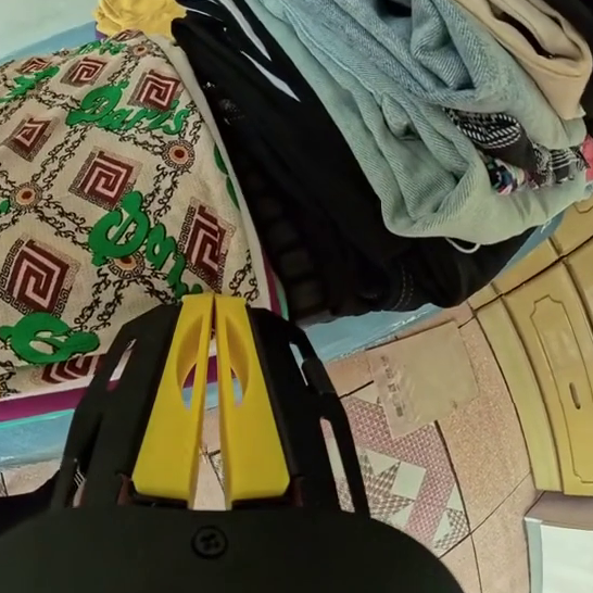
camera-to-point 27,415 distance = 14 centimetres
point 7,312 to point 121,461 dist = 14 centimetres
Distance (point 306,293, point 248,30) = 23 centimetres
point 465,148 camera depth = 12 centimetres
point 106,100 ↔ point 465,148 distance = 25 centimetres
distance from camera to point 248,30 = 20 centimetres
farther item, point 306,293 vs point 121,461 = Point 306,293
